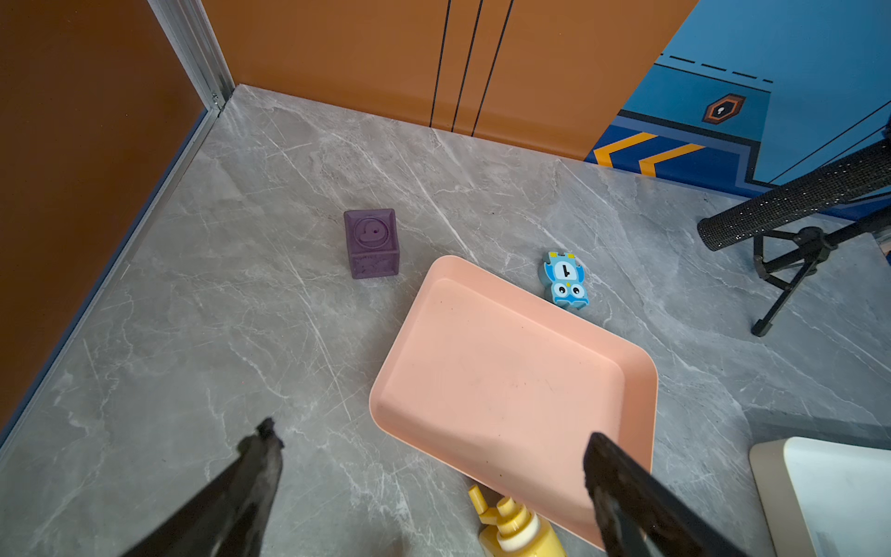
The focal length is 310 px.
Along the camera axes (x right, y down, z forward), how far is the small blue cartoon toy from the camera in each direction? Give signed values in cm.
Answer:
(15.8, -0.2, 39.4)
